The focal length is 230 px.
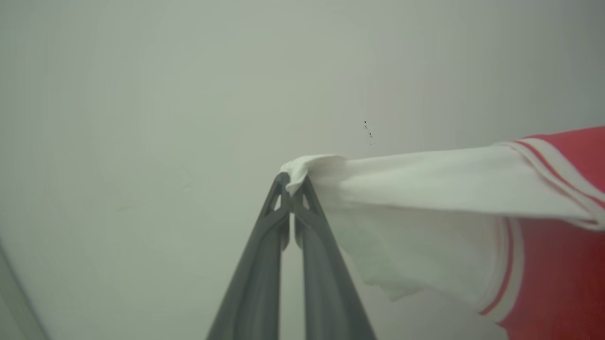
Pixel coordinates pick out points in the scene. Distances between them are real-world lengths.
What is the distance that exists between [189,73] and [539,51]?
695mm

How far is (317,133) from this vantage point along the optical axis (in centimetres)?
44.1

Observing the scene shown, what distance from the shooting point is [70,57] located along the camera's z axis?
16.80 inches

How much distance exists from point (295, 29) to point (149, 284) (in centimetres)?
57.8

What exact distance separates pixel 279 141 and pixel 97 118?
0.358 m

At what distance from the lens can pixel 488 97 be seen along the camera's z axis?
436 mm

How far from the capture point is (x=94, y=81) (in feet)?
1.424

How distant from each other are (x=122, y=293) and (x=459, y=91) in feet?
2.521

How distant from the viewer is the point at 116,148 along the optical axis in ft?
1.442

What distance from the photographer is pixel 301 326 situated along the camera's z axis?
440 millimetres

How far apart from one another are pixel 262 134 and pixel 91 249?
1.348 feet

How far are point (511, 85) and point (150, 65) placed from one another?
0.705 metres

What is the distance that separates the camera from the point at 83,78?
43.2 cm

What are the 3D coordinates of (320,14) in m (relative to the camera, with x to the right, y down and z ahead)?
(0.036, -0.292, 0.448)

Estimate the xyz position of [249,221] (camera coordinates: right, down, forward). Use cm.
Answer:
(-10.0, 11.1, 44.0)

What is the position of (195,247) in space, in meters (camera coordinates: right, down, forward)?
(-0.204, 0.163, 0.442)

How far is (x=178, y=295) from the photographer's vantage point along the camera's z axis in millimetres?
444

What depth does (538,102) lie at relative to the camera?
0.430 metres
